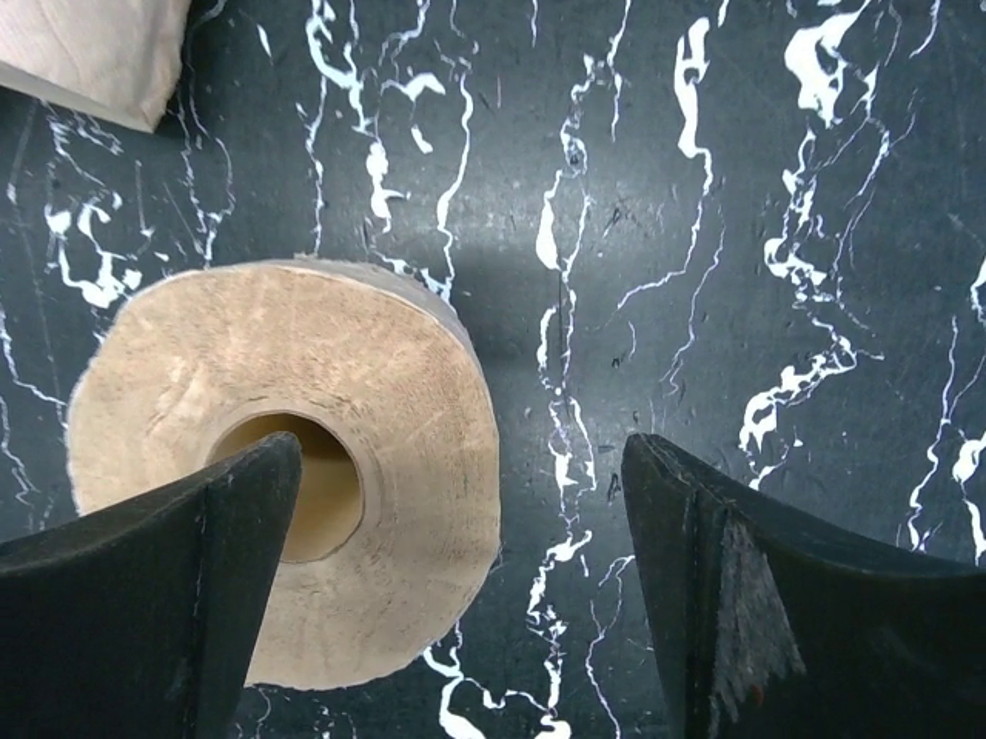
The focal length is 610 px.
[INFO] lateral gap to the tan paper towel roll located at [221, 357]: Left: 6 cm
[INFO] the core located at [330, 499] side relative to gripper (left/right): Left
